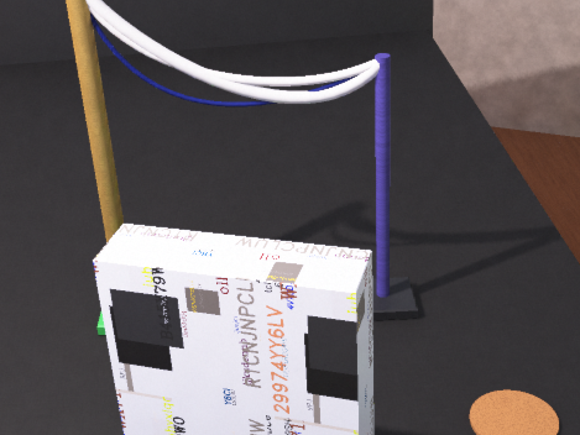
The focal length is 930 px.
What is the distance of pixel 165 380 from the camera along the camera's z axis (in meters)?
0.744

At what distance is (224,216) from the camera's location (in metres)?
1.339

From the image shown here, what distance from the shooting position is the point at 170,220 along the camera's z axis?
1.337m

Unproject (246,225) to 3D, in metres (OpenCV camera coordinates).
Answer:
(-0.061, 0.011, 1.314)

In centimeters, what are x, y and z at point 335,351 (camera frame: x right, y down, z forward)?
(3.3, 9.7, 68.0)

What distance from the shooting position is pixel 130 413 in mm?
775

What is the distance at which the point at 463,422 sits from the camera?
95.6 cm

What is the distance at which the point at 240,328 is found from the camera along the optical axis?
27.35 inches

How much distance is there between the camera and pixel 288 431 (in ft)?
2.408

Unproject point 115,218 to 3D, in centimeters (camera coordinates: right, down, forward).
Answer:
(-19.9, 0.1, 105.4)

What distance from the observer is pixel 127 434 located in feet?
2.589

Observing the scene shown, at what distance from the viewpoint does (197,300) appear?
69.3 cm
